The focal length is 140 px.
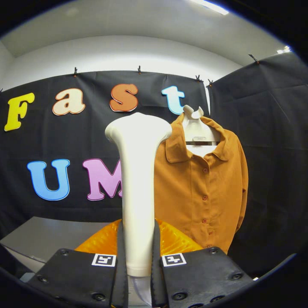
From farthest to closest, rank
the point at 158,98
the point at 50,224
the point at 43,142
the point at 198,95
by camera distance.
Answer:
the point at 198,95 → the point at 158,98 → the point at 43,142 → the point at 50,224

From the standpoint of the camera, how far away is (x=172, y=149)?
378 millimetres

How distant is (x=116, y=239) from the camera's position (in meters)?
0.087

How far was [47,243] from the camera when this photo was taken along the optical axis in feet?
0.855

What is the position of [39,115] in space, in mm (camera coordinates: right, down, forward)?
(-734, -303, 656)

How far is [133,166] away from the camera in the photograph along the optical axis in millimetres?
131

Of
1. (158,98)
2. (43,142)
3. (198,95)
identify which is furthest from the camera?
(198,95)

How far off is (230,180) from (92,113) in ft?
2.826

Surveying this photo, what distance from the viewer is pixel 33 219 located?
0.377m

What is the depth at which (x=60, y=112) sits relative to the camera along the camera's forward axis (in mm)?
723

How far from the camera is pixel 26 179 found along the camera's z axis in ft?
1.990

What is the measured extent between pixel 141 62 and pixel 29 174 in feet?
4.284

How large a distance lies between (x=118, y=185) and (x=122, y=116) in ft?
1.704

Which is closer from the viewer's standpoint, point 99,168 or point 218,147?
point 218,147

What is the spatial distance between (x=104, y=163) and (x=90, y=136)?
0.692 feet

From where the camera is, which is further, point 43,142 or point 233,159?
point 43,142

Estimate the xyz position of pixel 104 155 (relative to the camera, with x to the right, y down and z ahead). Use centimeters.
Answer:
(-30.5, 0.9, 82.3)

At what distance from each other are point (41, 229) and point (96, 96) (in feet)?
3.076

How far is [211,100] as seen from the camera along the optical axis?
1.166 m

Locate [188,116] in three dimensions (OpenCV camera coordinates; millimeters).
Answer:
(114, -138, 428)

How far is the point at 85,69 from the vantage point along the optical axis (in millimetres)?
789

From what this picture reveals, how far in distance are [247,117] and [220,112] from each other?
307 mm

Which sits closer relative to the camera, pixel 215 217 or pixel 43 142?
pixel 215 217
